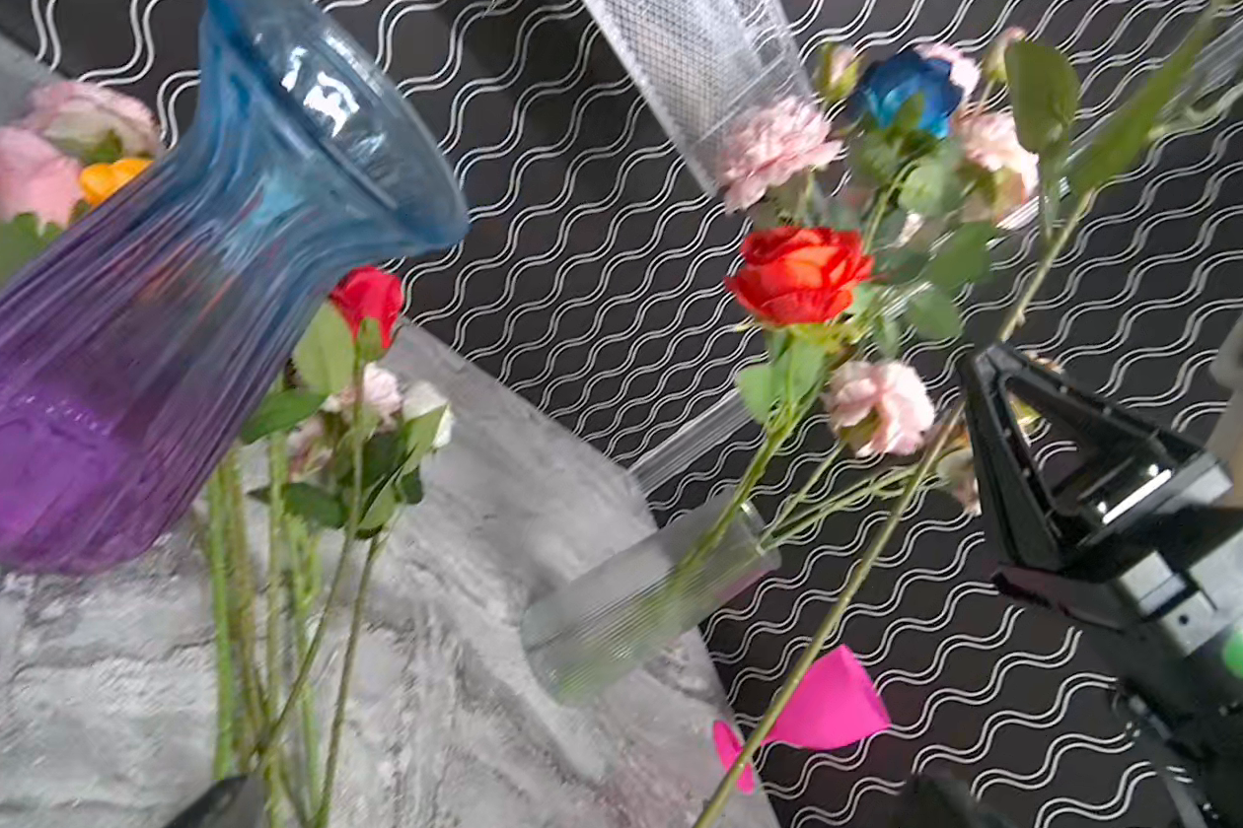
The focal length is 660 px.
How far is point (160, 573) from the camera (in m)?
0.32
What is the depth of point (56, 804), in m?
0.24
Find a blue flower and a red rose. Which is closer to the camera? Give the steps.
Blue flower: at (902, 79), depth ~ 43.3 cm
Red rose: at (796, 276), depth ~ 37.9 cm
Depths: 37.9 < 43.3
Answer: red rose
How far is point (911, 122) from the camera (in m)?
0.43
